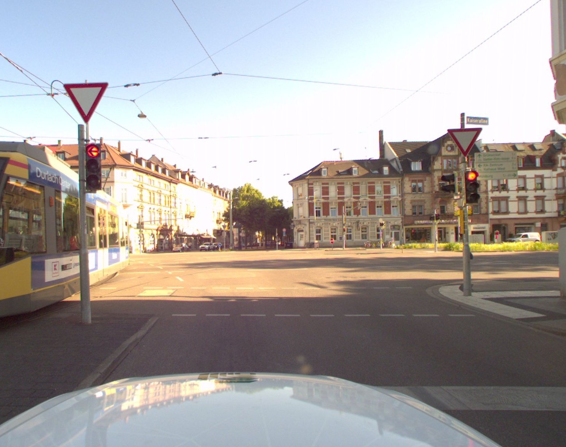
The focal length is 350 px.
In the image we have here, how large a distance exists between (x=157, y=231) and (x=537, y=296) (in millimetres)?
63170

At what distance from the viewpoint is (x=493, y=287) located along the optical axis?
36.1ft

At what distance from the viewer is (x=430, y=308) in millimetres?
8180

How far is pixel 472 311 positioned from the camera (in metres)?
7.99

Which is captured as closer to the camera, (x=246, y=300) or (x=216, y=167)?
(x=246, y=300)

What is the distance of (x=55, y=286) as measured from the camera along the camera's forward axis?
631cm

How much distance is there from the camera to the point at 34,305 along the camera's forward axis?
5.55 m

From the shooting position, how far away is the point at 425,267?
17.9 meters

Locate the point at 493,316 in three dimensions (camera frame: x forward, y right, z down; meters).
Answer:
(7.51, 3.91, 1.78)

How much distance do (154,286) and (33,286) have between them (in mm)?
4904

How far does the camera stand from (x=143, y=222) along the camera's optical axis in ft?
182

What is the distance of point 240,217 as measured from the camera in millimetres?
67571

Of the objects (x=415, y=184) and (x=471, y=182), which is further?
(x=415, y=184)

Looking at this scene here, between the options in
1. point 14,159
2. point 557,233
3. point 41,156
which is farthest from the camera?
point 557,233

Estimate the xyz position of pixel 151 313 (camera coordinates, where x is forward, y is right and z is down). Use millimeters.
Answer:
(6703, -2666, 1778)

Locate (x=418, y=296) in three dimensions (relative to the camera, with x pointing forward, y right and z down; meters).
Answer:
(9.74, 3.34, 1.87)

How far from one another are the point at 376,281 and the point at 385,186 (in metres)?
50.8

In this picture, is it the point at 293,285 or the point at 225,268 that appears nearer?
the point at 293,285

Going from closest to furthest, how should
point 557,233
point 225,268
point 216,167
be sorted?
point 557,233 → point 225,268 → point 216,167

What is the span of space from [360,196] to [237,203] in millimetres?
22266

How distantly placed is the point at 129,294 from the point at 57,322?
10.5 ft

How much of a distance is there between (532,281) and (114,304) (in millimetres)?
12250

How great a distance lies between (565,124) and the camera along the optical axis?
8.69 m
